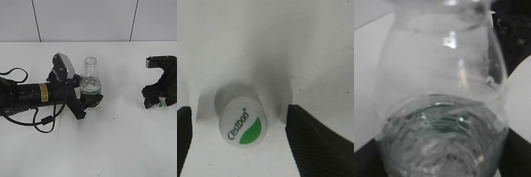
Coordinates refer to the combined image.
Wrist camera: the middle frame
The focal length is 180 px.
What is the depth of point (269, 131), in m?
0.126
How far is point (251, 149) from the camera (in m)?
0.130
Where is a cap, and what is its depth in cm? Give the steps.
Location: (243, 125)
Opposite edges: (234, 98), (250, 146)
Span in pixels = sqrt((250 - 234)^2 + (146 - 98)^2) = 51 px
True span: about 3.1 cm
Distance from the camera = focal length * true span / span in pixels = 180 * 3.1 / 51 = 10.9 cm
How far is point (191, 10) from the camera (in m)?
0.109
